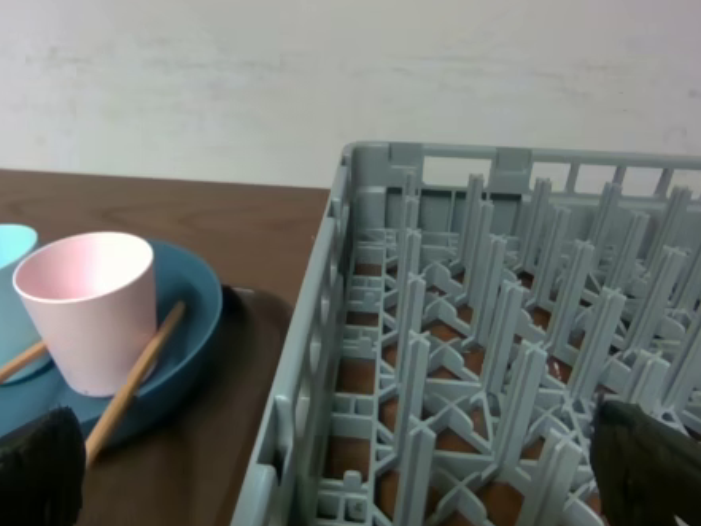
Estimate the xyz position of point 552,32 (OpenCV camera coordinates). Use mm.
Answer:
(201, -230, 521)

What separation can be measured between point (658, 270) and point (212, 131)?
0.477 meters

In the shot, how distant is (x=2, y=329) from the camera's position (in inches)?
11.90

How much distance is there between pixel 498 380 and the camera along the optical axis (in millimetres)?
316

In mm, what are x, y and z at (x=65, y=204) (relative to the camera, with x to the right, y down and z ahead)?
(-325, -67, 571)

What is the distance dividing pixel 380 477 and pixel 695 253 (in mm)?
326

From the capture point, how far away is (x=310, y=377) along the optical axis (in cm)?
23.6

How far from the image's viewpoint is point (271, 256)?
0.483 m

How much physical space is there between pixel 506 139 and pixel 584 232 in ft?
0.529

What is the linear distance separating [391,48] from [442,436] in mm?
406

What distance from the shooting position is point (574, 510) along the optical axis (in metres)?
0.252

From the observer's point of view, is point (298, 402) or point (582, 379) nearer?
point (298, 402)

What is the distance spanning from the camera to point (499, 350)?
1.006 feet

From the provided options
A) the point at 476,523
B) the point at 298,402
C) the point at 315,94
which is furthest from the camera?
the point at 315,94

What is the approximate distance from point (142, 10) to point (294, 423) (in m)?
0.521

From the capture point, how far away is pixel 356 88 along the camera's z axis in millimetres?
564

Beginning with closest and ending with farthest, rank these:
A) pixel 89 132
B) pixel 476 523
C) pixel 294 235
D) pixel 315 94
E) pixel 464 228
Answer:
1. pixel 476 523
2. pixel 464 228
3. pixel 294 235
4. pixel 315 94
5. pixel 89 132

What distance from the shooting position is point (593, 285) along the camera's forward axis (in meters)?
0.434

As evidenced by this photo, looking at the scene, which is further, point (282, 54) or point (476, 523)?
point (282, 54)

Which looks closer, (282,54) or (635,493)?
(635,493)

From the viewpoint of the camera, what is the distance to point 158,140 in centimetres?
61.7

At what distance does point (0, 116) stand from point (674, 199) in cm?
73.7

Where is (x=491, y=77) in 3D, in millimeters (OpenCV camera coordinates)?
(148, -195, 546)
